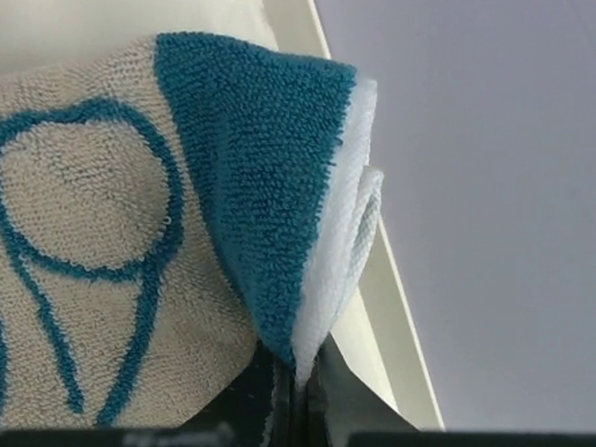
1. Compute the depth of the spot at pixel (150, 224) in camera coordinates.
0.145 metres.
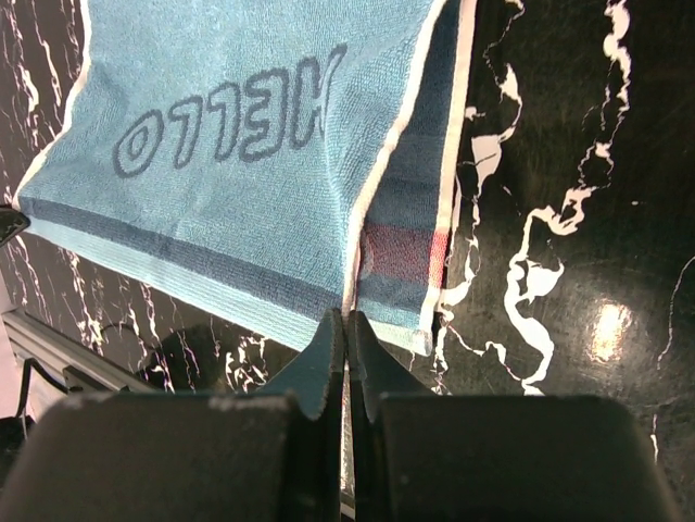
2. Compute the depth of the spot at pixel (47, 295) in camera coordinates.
0.537 metres.
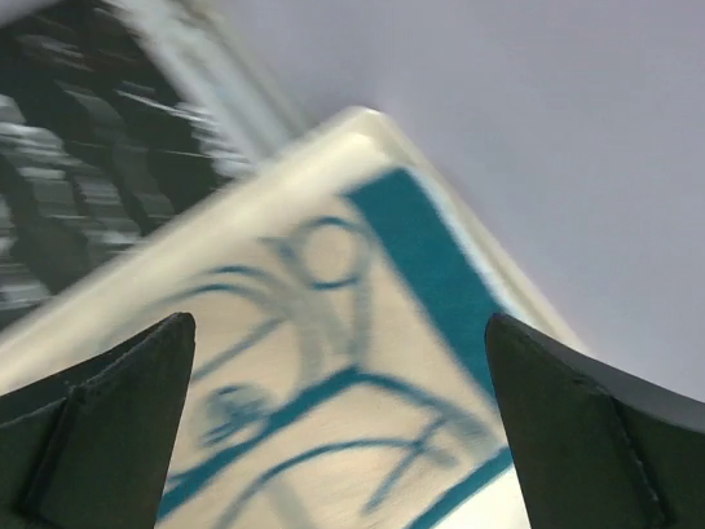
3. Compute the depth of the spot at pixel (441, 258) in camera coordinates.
0.314 metres.
